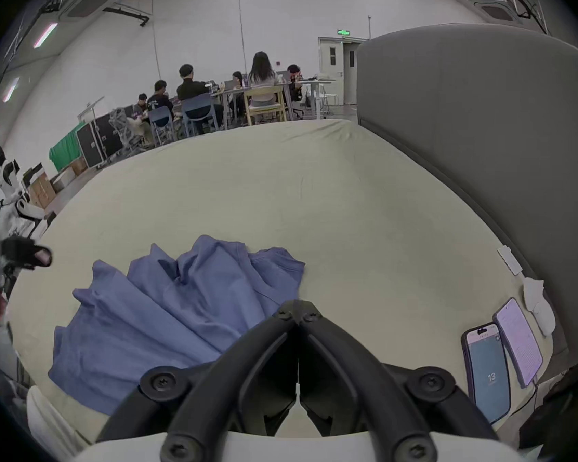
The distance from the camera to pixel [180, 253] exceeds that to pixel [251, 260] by 52 mm.
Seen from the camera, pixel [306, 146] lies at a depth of 709 mm.
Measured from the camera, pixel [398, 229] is 346 mm away.
